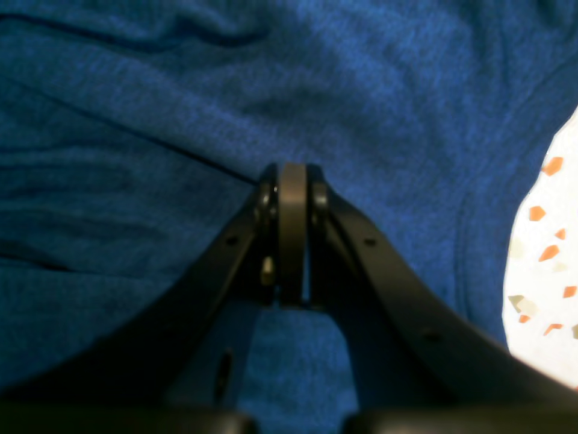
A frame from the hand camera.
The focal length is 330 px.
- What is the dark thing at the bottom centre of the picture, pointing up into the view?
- The gripper's fingers
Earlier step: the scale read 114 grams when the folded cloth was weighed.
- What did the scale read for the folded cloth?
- 114 grams
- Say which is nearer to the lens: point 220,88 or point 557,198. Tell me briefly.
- Going with point 220,88.
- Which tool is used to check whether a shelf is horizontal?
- A spirit level
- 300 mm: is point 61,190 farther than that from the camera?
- No
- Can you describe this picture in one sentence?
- A dark gripper reaches over wrinkled dark blue fabric, which lies on a white surface patterned with small orange and tan flecks.
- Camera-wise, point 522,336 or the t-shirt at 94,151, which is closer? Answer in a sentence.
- The closer one is the t-shirt at 94,151.
